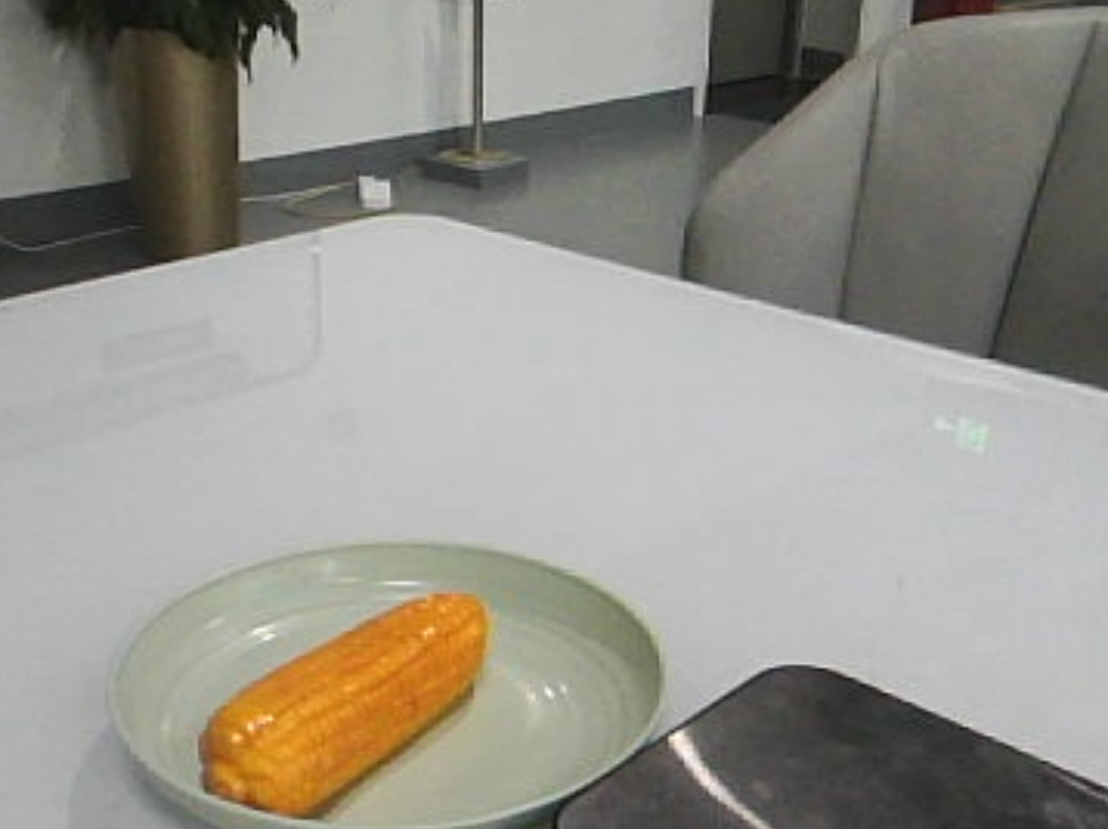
> check: width of the corn seen at column 311, row 728 < 30 millimetres? True or false?
False.
> Camera distance of the corn seen at column 311, row 728?
The corn seen at column 311, row 728 sits about 486 millimetres away.
> Range to the plate seen at column 564, row 703?
That's 562 millimetres.
